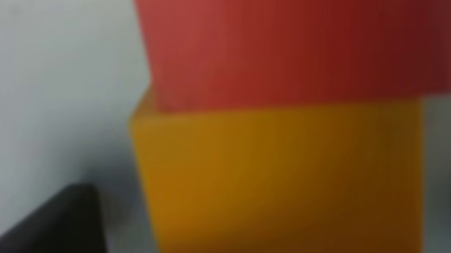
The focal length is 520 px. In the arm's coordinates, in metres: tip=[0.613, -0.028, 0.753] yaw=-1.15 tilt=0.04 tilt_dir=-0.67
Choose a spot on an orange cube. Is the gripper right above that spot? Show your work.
Orange cube: at (277, 190)
Where the gripper would land: (282, 205)
Error right in the image ≈ -0.003 m
Error up in the image ≈ 0.021 m
Image right, in the arm's axes = (cos(yaw), sin(yaw)) = (cos(-1.15), sin(-1.15)) = (0.408, -0.913)
Image up, in the arm's axes = (-sin(yaw), cos(yaw)) = (0.913, 0.408)
Move = error right * image right + error up * image up = -0.003 * (0.408, -0.913) + 0.021 * (0.913, 0.408) = (0.018, 0.011) m
Target = tip + move = (0.613, -0.028) + (0.018, 0.011) = (0.631, -0.017) m
Length of the move = sqrt(0.018^2 + 0.011^2) = 0.021 m
Lined up (within 0.02 m)? 0.021 >= 0.02, so no
